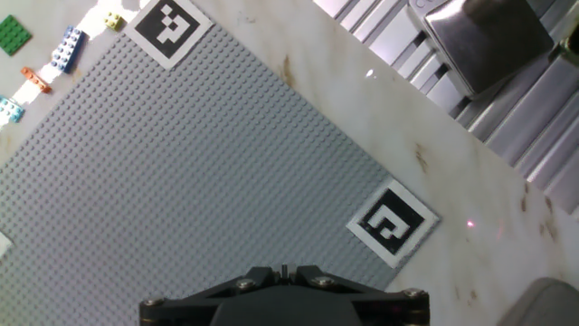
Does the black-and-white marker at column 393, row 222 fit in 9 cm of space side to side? yes
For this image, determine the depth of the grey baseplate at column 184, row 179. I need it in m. 0.428 m
